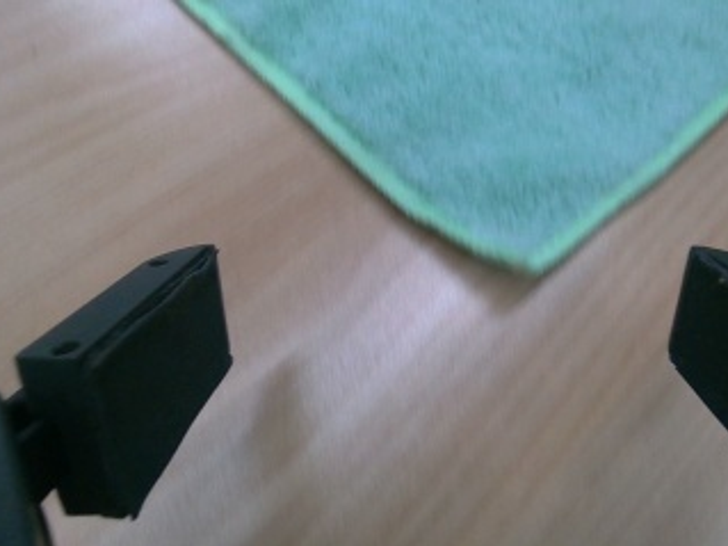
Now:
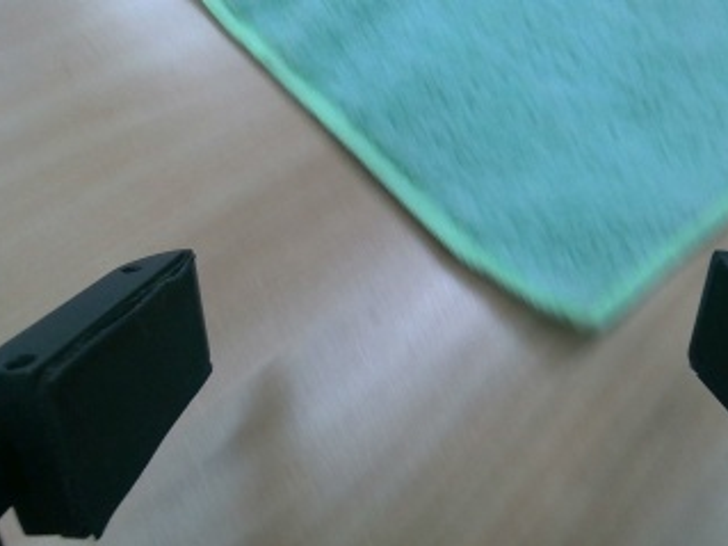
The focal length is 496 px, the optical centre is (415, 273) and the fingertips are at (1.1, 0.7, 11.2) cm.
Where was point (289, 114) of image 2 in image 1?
[248, 88]
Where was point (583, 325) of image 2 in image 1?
[520, 268]
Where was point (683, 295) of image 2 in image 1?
[621, 248]
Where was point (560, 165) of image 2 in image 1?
[505, 127]
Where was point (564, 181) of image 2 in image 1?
[509, 141]
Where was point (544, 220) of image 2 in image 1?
[489, 177]
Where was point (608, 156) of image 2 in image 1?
[551, 118]
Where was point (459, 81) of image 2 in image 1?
[411, 52]
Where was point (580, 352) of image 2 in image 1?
[524, 298]
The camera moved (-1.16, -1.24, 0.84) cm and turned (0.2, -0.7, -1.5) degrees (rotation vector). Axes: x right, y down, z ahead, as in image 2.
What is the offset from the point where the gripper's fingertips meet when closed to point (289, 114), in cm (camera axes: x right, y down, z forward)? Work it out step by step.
Match in image 1: (248, 88)
Lens distortion: small
Without the rotation = (248, 88) rotated by (-0.2, 0.7, 1.5) degrees = (260, 86)
Shift in x = 260 - 289 = -29 px
Pixels from centre = 260 - 415 = -155 px
Depth = (focal length * move right - pixels from centre * move ahead) / shift = (496 * (-1.16) - (-155) * 0.84) / (-29) = (-575.36 - (-130.2)) / (-29) = -445.16 / (-29) = 15.4 cm
Right of the camera = (x - centre x) * depth / focal length = (289 - 415) * 15.4 / 496 = -3.9 cm
Down from the camera = (y - centre y) * depth / focal length = (114 - 273) * 15.4 / 496 = -4.9 cm
Offset = (right, down, depth) - fingertips = (-3.9, -4.9, 15.4) - (1.1, 0.7, 11.2) = (-5.0, -5.6, 4.2) cm
Is that point where the fingertips would close? no
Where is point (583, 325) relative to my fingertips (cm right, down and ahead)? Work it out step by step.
Match in image 1: (520, 268)
Lens distortion: small
Without the rotation = (520, 268) rotated by (-0.2, 0.7, 1.5) degrees = (526, 273)
Shift in x = 526 - 583 = -57 px
Pixels from centre = 526 - 415 = 111 px
Depth = (focal length * move right - pixels from centre * move ahead) / shift = (496 * (-1.16) - 111 * 0.84) / (-57) = (-575.36 - 93.24) / (-57) = -668.6 / (-57) = 11.7 cm
Right of the camera = (x - centre x) * depth / focal length = (583 - 415) * 11.7 / 496 = 4.0 cm
Down from the camera = (y - centre y) * depth / focal length = (325 - 273) * 11.7 / 496 = 1.2 cm
Offset = (right, down, depth) - fingertips = (4.0, 1.2, 11.7) - (1.1, 0.7, 11.2) = (2.9, 0.5, 0.5) cm
Is that point where the fingertips would close? maybe
